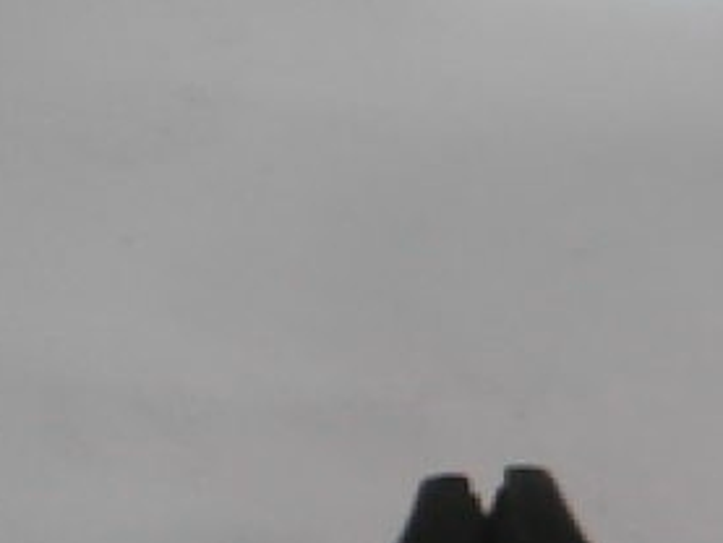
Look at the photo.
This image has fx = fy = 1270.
Report the point-to-point distance between the surface at (463,197) and the surface at (160,314). I need it in cm. approx 4.2 cm
Determine the distance from the surface at (366,228) to the surface at (35,236). I need it in cm. It's about 4.4 cm.
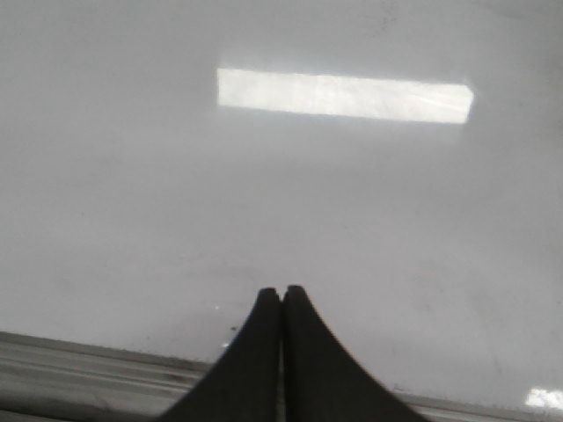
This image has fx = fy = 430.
Report the point-to-point distance between the surface at (294,367) and the surface at (149,36). I need it in cm. approx 14.6 cm
Determine the distance from the surface at (94,279) to the surface at (336,139). I need it in cm. It's about 10.5 cm.
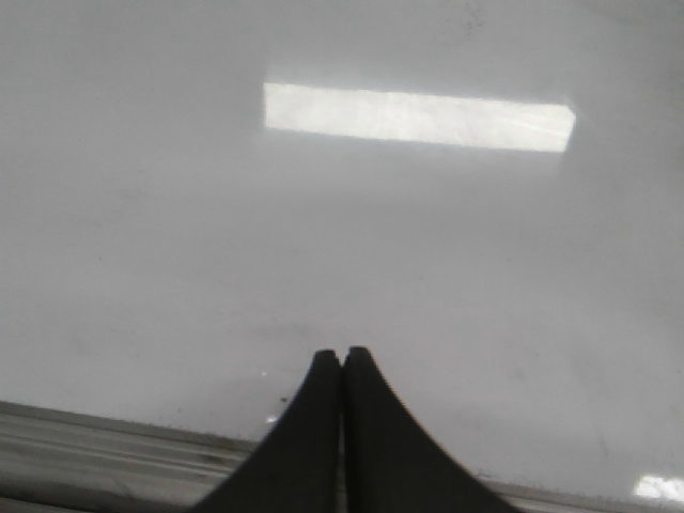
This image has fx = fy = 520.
Report the point-to-point distance between the surface at (31,44) and the surface at (36,452). I need it in cm. approx 12.6 cm
Determine the distance from the surface at (61,265) to the surface at (253,471). I need it in cm. It's about 12.1 cm.
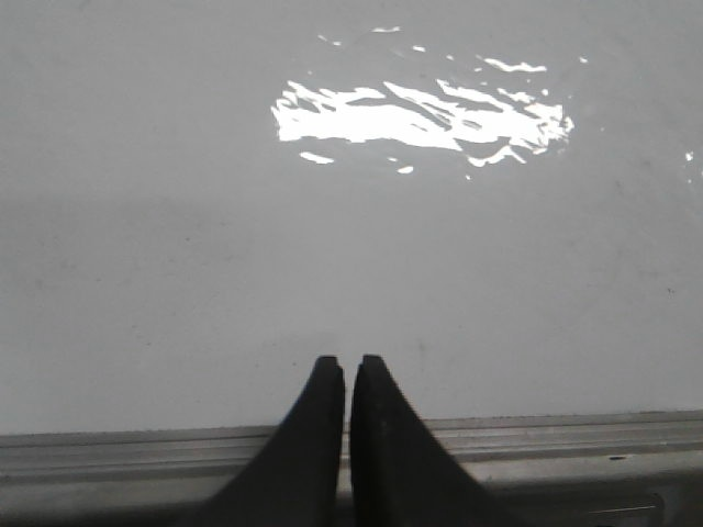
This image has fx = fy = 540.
Report the point-to-point distance between the surface at (165,258) and the surface at (326,210). I need it in cm. approx 5.1 cm
Determine the distance from the surface at (167,211) to the surface at (159,213). I need it in cm. It's about 0.2 cm.
